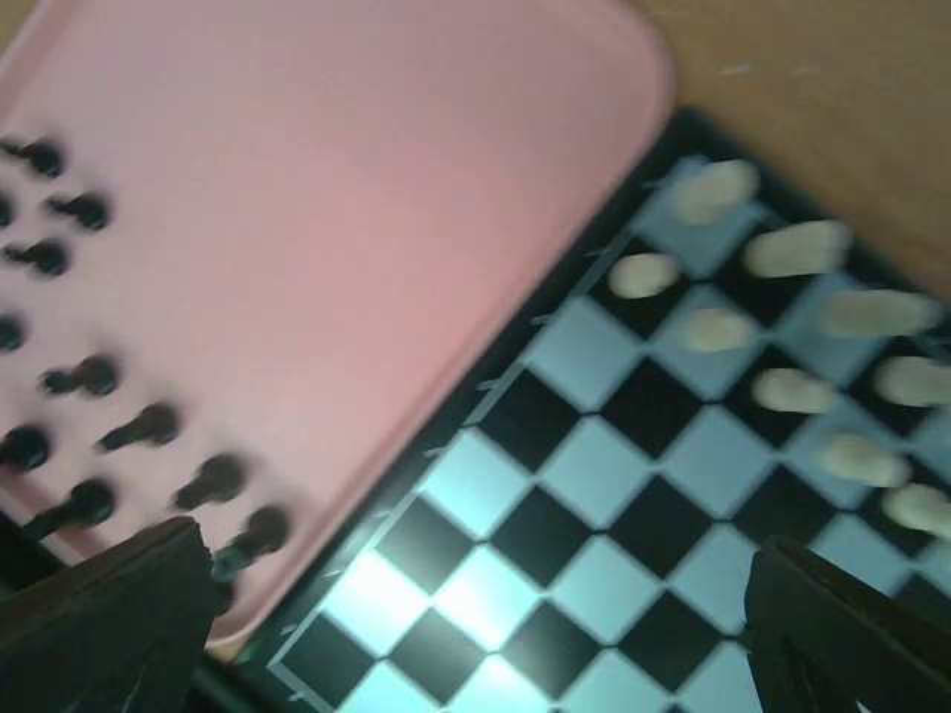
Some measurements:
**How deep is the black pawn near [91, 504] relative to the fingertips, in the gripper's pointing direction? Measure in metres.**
0.117 m

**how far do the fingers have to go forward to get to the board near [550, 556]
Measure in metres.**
0.096 m

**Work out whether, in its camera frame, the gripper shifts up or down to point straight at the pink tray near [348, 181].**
Up

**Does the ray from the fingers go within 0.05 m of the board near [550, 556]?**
No

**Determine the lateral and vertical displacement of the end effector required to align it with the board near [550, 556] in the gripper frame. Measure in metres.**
Right 0.026 m; down 0.093 m

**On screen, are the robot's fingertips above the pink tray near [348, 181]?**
No

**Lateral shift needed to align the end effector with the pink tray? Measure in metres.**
Left 0.055 m

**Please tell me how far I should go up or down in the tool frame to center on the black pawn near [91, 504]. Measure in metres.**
Down 0.090 m

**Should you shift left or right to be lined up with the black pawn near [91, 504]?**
Left

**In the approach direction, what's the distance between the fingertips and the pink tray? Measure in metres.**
0.168 m

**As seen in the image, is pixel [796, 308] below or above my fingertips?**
Above

